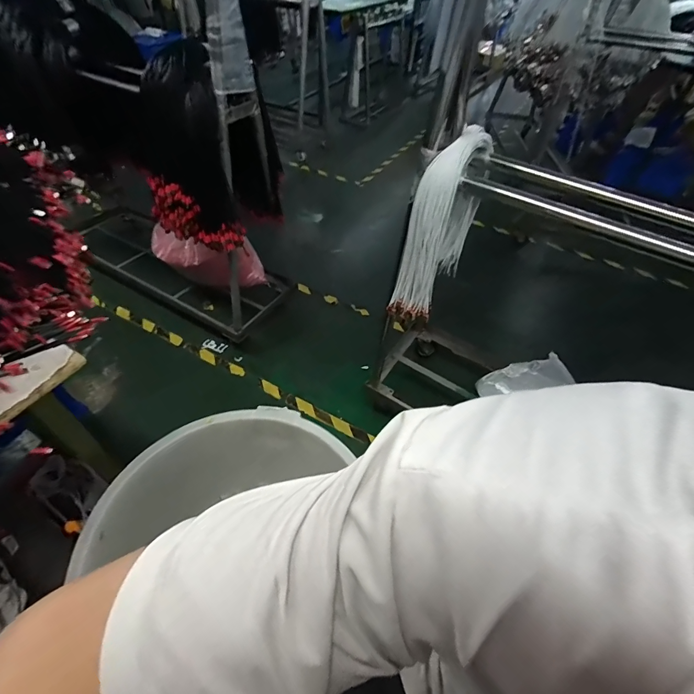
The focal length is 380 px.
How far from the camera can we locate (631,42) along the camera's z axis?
1804 millimetres

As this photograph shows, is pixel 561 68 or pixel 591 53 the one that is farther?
pixel 561 68

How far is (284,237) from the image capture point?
1724 mm

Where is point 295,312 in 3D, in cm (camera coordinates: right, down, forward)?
(-24.2, -16.3, 182.0)

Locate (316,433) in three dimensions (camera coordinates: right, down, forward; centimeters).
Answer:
(-6.4, 18.1, 80.3)

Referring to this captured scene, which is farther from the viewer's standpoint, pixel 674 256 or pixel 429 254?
pixel 429 254

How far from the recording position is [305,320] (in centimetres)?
184.0

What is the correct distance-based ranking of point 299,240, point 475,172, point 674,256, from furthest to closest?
point 299,240
point 475,172
point 674,256

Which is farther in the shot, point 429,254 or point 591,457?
point 429,254

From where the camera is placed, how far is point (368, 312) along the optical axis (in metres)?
1.856

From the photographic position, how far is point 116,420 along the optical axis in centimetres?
138.1

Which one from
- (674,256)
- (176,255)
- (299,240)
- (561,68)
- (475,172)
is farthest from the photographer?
(561,68)

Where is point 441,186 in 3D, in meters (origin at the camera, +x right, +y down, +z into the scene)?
(0.208, -0.352, 0.840)

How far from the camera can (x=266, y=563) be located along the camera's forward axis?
0.498 feet

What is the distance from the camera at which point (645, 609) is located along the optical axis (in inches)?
4.36

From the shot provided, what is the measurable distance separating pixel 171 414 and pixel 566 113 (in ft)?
8.891

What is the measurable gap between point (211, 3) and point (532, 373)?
54.92 inches

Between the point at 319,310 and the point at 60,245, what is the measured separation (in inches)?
52.41

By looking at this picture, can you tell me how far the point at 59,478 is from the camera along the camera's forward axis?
1.031 meters

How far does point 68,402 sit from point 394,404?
1165 millimetres

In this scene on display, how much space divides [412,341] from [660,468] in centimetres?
144.1

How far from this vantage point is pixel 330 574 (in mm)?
145

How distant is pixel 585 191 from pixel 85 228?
2.286 meters
